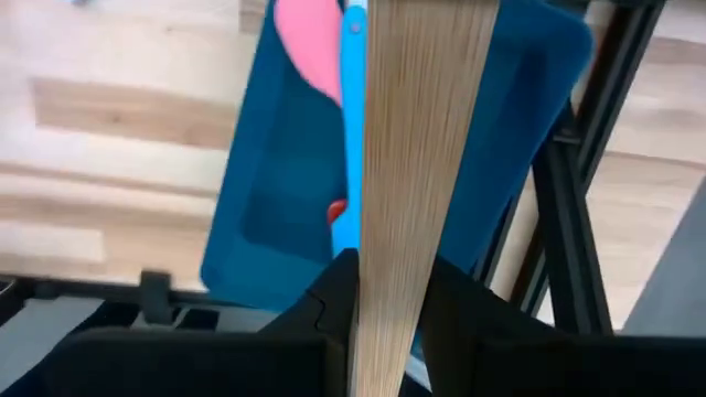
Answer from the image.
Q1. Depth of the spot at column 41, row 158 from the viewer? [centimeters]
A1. 28.8cm

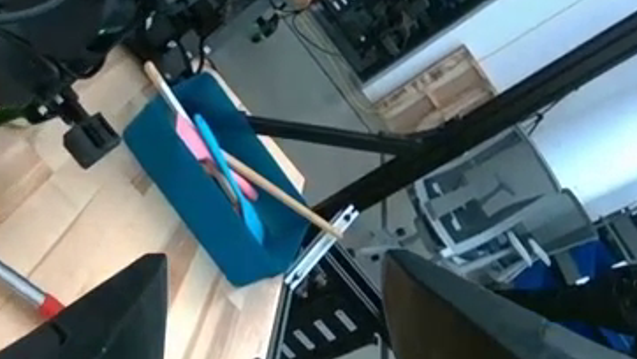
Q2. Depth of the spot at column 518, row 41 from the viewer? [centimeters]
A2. 473.4cm

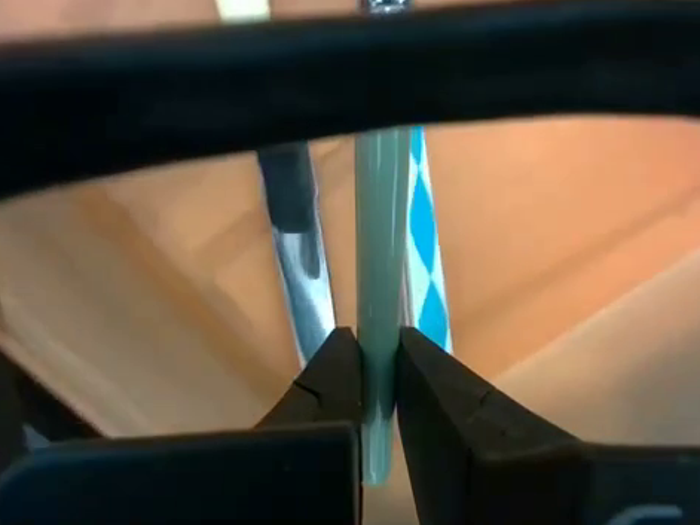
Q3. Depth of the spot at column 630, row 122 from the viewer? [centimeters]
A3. 15.4cm

